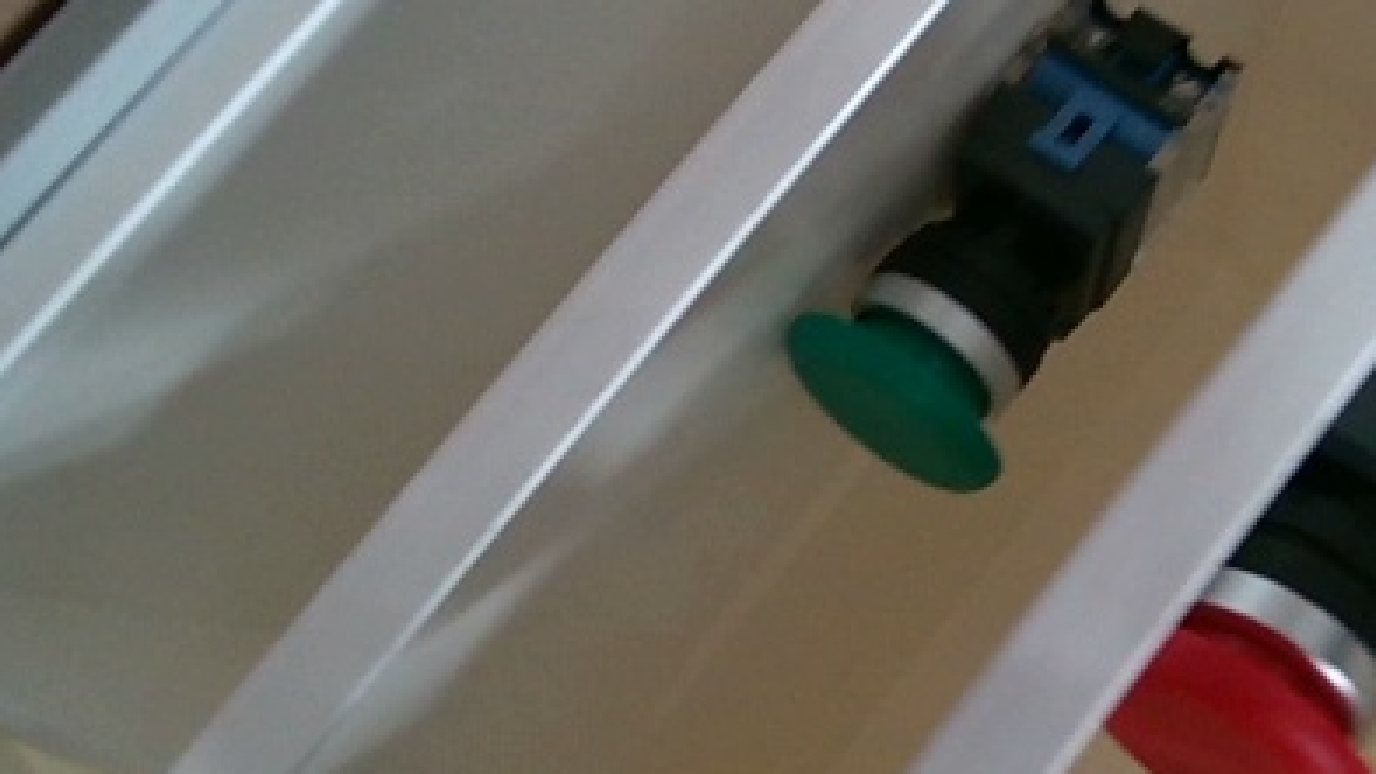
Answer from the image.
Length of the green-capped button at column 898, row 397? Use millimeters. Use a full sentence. The longest visible dimension of the green-capped button at column 898, row 397 is 36 mm.
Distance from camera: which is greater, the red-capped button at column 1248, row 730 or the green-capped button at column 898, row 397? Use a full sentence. Given the red-capped button at column 1248, row 730 and the green-capped button at column 898, row 397, the farther one from the lens is the green-capped button.
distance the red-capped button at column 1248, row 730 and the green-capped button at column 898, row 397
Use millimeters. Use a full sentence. The segment joining the red-capped button at column 1248, row 730 and the green-capped button at column 898, row 397 has a length of 66 mm.
